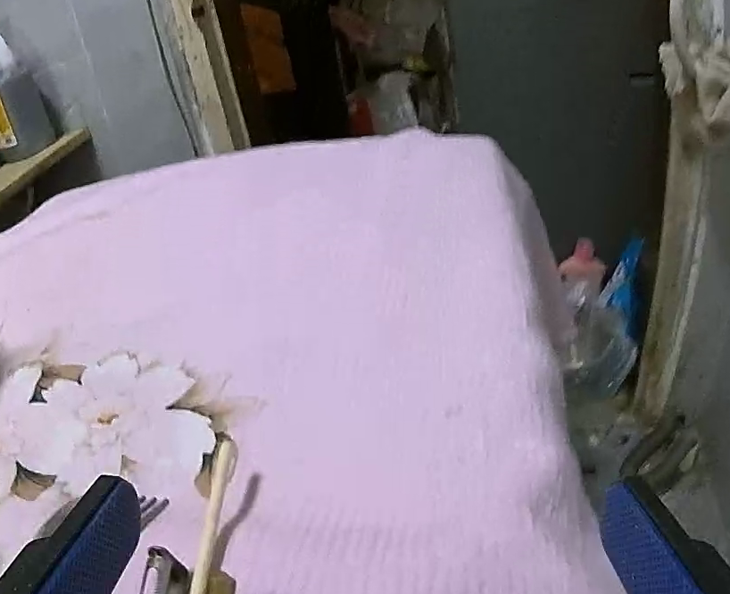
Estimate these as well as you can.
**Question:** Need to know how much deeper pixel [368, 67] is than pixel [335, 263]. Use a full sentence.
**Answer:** Subtracting the depth of pixel [335, 263] from that of pixel [368, 67] gives 145.9 centimeters.

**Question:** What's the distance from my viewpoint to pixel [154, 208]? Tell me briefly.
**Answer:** From the lens, pixel [154, 208] is about 40.6 centimeters away.

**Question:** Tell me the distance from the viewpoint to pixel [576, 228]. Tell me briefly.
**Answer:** Pixel [576, 228] lies at roughly 117.9 centimeters from the camera.

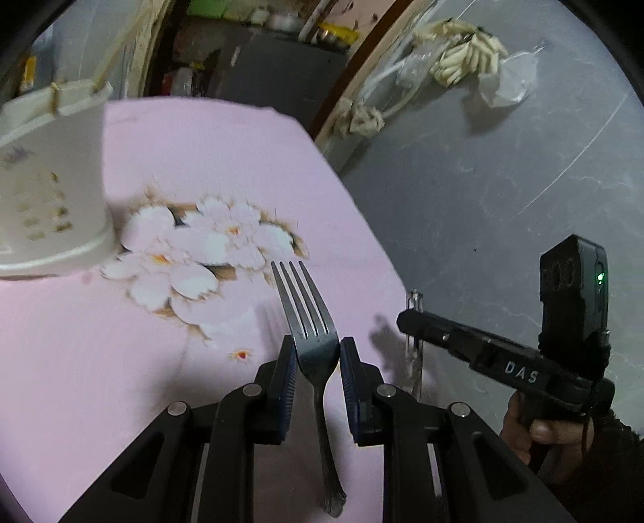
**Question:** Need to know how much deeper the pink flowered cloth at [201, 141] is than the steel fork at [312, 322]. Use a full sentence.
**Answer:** Subtracting the depth of the steel fork at [312, 322] from that of the pink flowered cloth at [201, 141] gives 13.5 centimeters.

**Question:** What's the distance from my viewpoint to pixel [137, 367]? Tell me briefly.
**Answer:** From the lens, pixel [137, 367] is about 11.8 centimeters away.

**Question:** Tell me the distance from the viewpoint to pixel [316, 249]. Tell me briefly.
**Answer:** Pixel [316, 249] lies at roughly 25.3 centimeters from the camera.

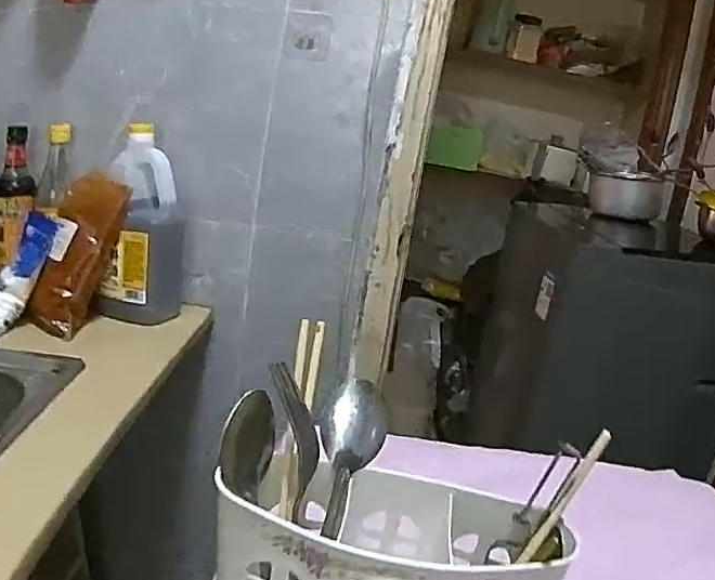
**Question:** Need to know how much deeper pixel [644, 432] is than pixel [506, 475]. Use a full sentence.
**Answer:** Subtracting the depth of pixel [506, 475] from that of pixel [644, 432] gives 75.5 centimeters.

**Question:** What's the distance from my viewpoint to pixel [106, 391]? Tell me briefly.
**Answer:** From the lens, pixel [106, 391] is about 65.5 centimeters away.

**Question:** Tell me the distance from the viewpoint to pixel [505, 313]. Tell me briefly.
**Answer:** Pixel [505, 313] lies at roughly 163.7 centimeters from the camera.

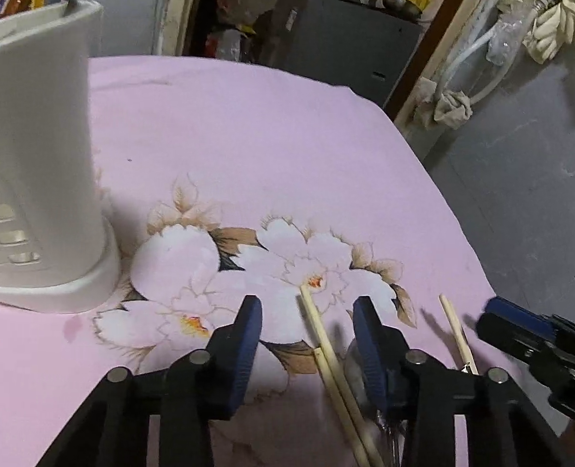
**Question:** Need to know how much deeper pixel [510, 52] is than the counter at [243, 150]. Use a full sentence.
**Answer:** Subtracting the depth of the counter at [243, 150] from that of pixel [510, 52] gives 19.0 centimeters.

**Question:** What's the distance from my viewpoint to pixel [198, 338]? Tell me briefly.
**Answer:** From the lens, pixel [198, 338] is about 12.3 centimeters away.

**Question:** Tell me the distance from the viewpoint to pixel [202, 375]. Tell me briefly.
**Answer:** Pixel [202, 375] lies at roughly 7.3 centimeters from the camera.

